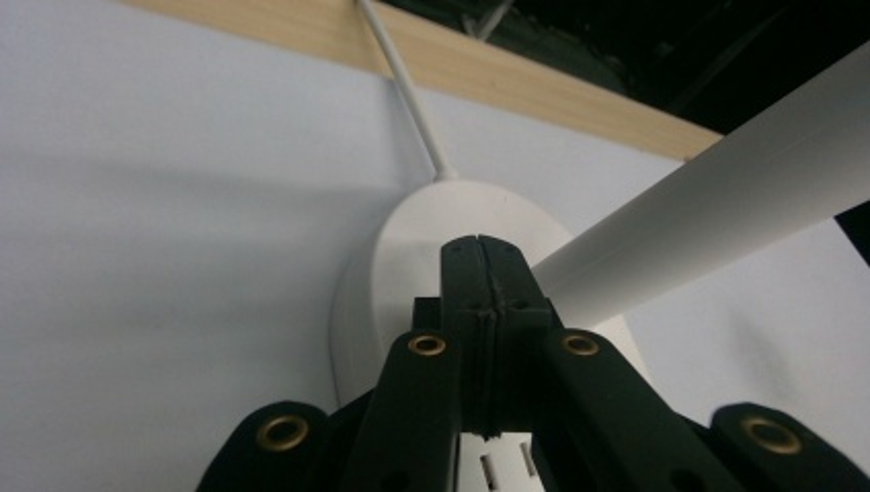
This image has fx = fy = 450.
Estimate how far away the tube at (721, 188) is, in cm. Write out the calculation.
Actual size ≈ 2.1 cm
Edge pixels: (699, 156), (760, 246)
Size in the image = √((760 − 699)² + (246 − 156)²) = 109 px
Depth = focal length × actual size ÷ size in the image = 450 × 2.1 ÷ 109 = 8.7 cm
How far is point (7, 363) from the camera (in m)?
0.092
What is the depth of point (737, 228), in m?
0.082
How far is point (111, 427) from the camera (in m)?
0.096
